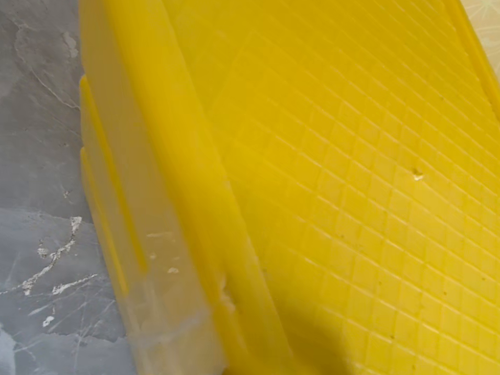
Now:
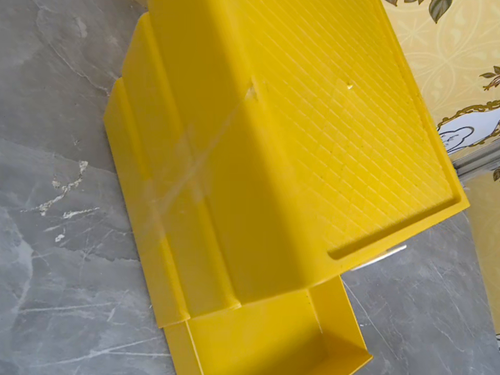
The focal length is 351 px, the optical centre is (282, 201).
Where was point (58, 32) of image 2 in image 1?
[42, 54]
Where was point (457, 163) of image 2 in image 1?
out of view
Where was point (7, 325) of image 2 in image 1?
out of view
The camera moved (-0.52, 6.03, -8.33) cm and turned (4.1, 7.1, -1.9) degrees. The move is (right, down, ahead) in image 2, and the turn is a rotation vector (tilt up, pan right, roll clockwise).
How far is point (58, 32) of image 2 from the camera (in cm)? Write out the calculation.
In image 1: (42, 54)
Lens distortion: small, but non-square pixels can throw off triangulation
Estimated depth ≈ 36.2 cm
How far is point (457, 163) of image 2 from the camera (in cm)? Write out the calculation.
In image 1: out of view, so can't triangulate
Estimated depth ≈ 86.4 cm
